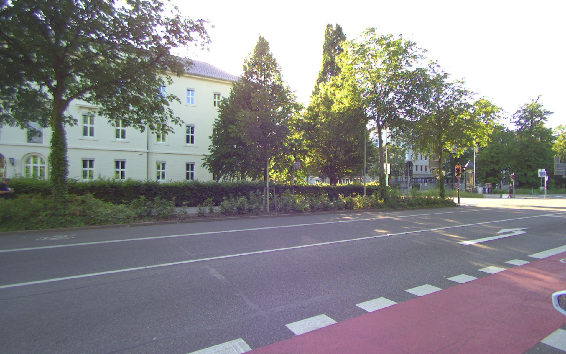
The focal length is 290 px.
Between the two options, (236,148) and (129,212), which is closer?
(129,212)

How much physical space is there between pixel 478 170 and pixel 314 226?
190 ft

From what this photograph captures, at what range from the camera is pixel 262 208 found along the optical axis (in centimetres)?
1506

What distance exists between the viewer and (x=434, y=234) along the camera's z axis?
8.00 metres

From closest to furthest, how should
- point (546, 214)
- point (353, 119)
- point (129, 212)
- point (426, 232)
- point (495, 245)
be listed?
1. point (495, 245)
2. point (426, 232)
3. point (129, 212)
4. point (546, 214)
5. point (353, 119)

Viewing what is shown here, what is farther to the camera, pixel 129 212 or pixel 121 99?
pixel 129 212

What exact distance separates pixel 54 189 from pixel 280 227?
26.9 feet

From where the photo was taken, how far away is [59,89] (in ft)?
35.7

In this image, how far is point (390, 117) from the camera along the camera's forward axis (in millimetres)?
17563

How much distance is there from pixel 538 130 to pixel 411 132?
155ft

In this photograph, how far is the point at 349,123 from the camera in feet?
66.8

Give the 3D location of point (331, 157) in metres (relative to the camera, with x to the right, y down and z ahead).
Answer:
(4.08, -1.84, 25.70)

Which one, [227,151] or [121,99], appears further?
[227,151]

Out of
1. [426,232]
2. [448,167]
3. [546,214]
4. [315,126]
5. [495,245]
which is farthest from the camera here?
[448,167]

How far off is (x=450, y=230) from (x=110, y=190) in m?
16.1

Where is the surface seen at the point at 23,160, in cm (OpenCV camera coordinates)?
(-2292, -161, 2541)

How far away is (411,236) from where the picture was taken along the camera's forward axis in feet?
25.9

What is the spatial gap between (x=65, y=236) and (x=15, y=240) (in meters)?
1.03

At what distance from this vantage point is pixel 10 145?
24758 mm

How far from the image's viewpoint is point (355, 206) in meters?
17.2

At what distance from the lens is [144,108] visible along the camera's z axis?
10.6m

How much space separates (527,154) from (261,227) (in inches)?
2488

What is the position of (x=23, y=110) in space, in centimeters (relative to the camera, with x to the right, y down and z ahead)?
(-1058, -265, 1174)
